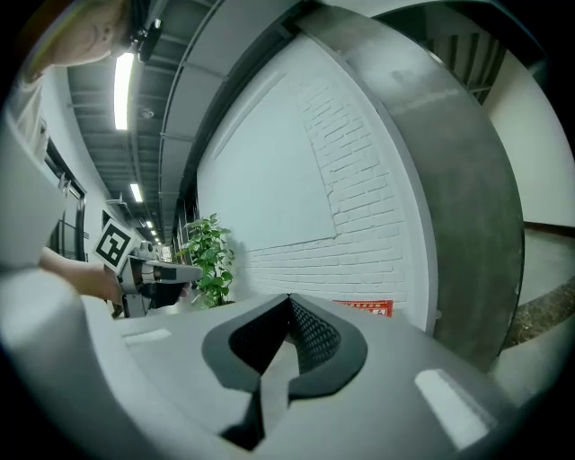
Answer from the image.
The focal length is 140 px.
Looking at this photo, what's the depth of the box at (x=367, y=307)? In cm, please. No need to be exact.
Roughly 58 cm from the viewpoint.
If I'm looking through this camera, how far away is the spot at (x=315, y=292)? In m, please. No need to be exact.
Roughly 0.93 m.
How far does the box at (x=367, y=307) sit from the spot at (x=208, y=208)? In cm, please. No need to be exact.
Estimated: 269 cm.
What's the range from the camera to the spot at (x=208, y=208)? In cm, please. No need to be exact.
Roughly 232 cm.
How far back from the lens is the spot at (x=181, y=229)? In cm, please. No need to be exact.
That's 423 cm.
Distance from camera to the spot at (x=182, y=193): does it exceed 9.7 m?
Nope.
